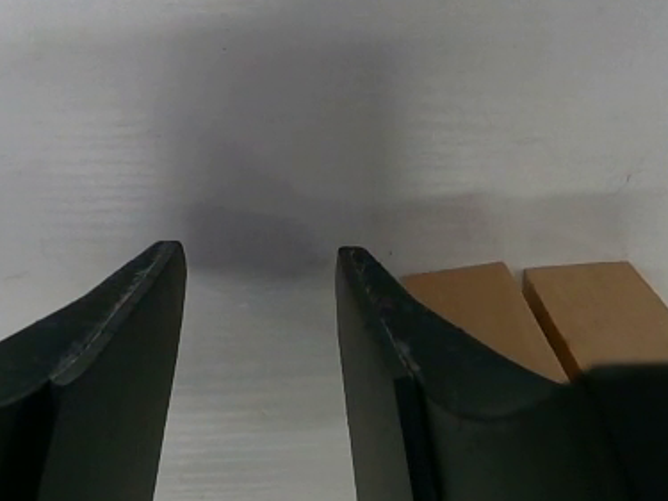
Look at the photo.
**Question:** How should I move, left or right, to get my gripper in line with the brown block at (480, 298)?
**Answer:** right

